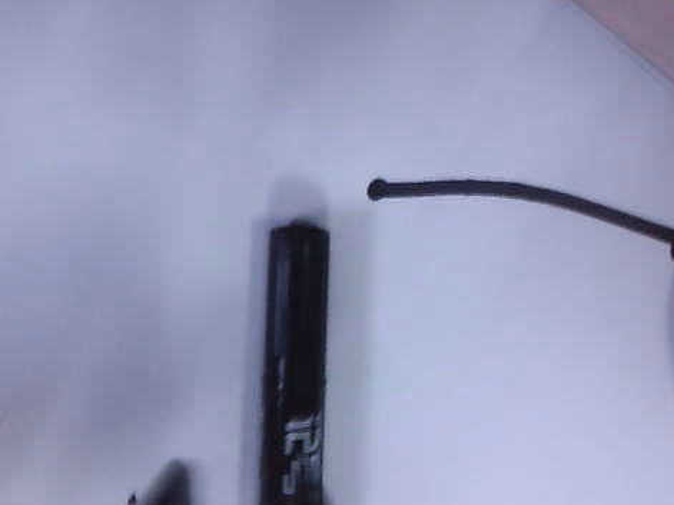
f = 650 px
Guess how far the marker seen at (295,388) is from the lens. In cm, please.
15.9 centimetres
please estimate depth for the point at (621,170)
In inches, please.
6.4 inches
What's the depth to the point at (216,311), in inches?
6.7 inches
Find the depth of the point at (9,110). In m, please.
0.156 metres
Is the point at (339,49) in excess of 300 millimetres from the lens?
nope
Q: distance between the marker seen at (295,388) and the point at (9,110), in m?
0.098 metres
